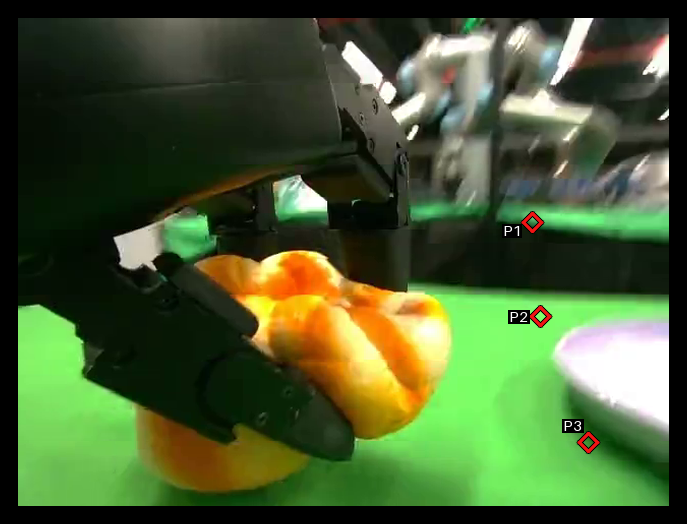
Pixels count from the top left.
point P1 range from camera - 766 mm
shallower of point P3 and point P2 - point P3
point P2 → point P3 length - 221 mm
